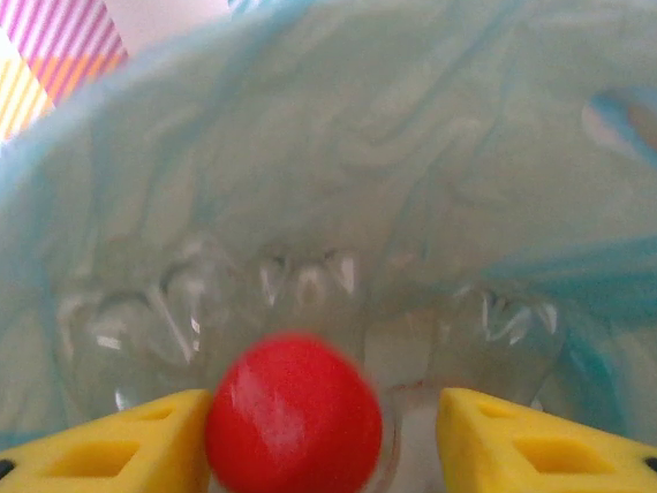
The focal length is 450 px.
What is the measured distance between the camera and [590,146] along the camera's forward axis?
187 millimetres

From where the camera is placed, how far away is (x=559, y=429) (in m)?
0.07

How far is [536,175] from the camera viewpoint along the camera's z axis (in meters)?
0.21

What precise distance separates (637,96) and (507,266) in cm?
11.0

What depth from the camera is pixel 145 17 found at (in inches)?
12.54

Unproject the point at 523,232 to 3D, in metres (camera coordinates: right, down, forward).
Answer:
(0.099, -0.007, 0.232)

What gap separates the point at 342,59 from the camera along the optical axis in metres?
0.16

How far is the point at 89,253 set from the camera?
0.407 ft

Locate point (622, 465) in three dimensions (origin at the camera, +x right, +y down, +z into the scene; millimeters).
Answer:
(40, 30, 62)

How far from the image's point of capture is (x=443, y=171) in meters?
0.22

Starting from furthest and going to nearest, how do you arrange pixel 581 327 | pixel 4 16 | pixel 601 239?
pixel 4 16 > pixel 581 327 > pixel 601 239

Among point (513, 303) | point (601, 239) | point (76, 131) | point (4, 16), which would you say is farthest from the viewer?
point (4, 16)

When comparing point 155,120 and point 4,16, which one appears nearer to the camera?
point 155,120

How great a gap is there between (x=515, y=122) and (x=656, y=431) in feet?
0.53

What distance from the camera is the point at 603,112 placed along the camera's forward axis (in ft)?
0.58

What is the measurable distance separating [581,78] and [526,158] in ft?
0.14

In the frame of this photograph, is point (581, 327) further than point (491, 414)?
Yes

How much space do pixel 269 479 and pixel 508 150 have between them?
176mm

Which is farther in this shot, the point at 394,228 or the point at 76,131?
the point at 394,228

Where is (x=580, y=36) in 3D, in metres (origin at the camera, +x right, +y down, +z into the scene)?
(0.087, -0.073, 0.156)

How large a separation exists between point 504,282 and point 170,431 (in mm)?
226

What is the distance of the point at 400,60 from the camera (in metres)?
0.17

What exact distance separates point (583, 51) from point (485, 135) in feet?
0.16
